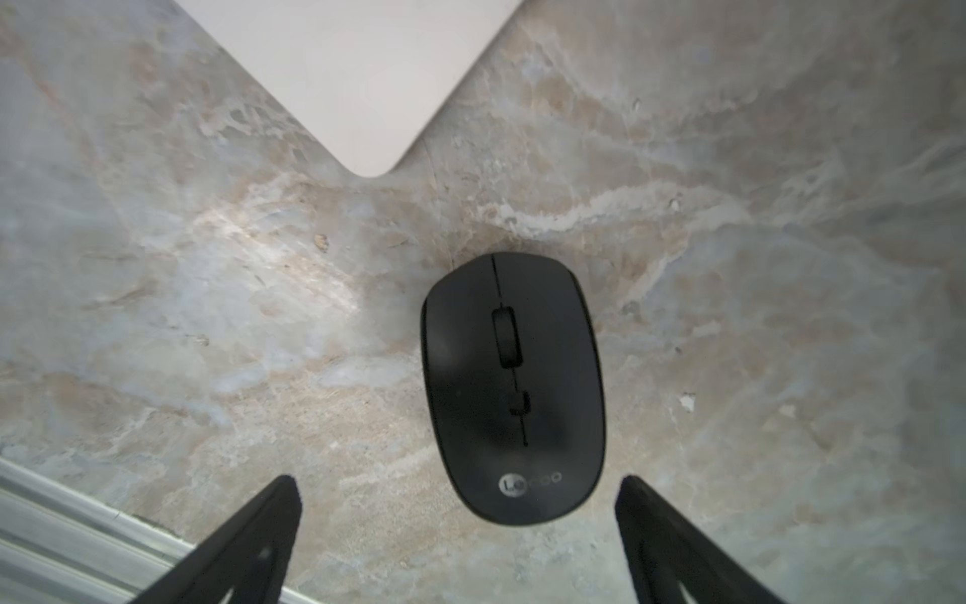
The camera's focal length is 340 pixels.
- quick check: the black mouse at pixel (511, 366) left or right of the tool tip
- Right.
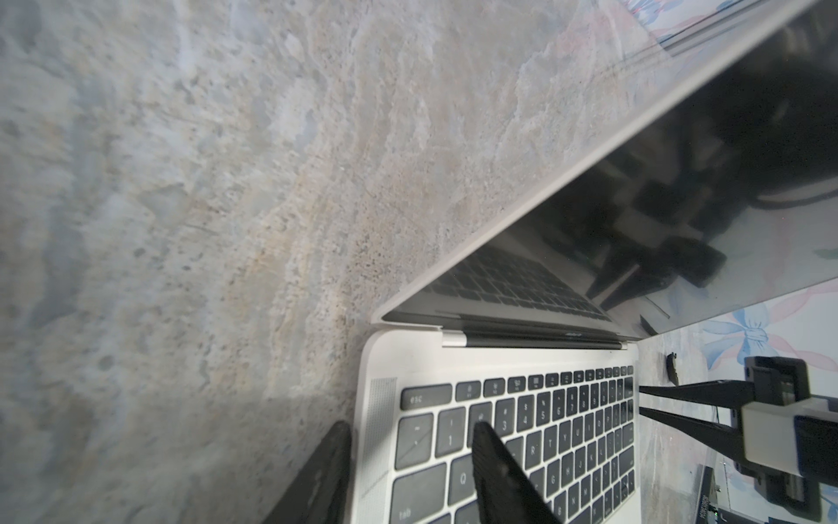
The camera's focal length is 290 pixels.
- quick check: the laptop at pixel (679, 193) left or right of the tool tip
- Right.
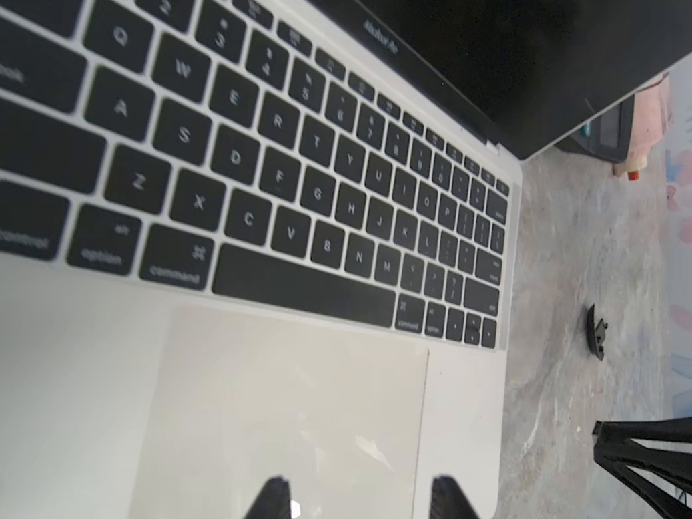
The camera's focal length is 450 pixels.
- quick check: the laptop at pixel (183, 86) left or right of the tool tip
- Left.
